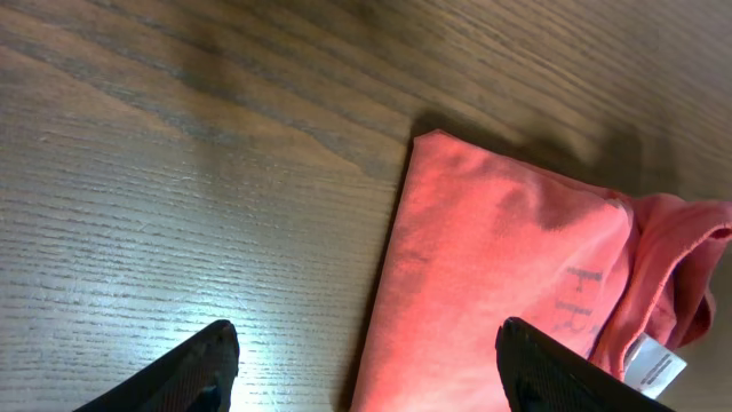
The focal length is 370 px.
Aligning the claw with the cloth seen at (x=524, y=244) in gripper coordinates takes 8 cm to the right and 3 cm down.
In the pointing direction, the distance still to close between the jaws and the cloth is 10 cm.
